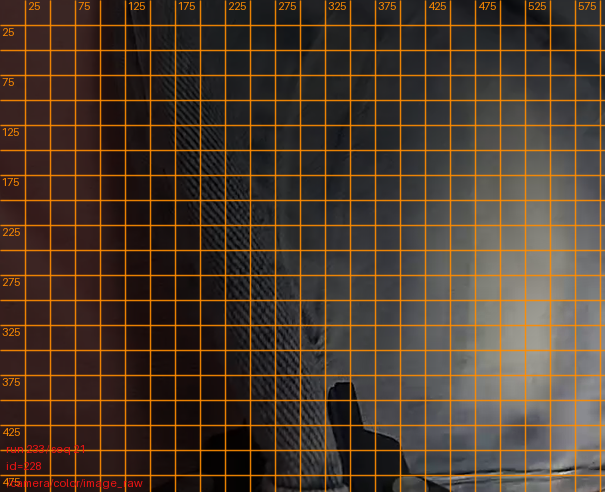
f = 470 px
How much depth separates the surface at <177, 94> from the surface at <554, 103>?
The camera's distance to the surface at <554, 103> is greater than its distance to the surface at <177, 94> by 121mm.
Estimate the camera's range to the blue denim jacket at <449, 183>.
The camera sees the blue denim jacket at <449, 183> at a depth of 160mm.
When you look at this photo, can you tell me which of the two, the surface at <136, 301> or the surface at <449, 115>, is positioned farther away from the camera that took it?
Out of the surface at <136, 301> and the surface at <449, 115>, the one further from the camera is the surface at <449, 115>.
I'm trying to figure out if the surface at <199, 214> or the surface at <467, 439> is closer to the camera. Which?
When the surface at <199, 214> and the surface at <467, 439> are compared by distance to the camera, the closer is the surface at <199, 214>.
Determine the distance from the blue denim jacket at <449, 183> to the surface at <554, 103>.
From the blue denim jacket at <449, 183> to the surface at <554, 103> it is 112mm.
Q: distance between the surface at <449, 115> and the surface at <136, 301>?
The estimated distance from the surface at <136, 301> to the surface at <449, 115> is 131mm.
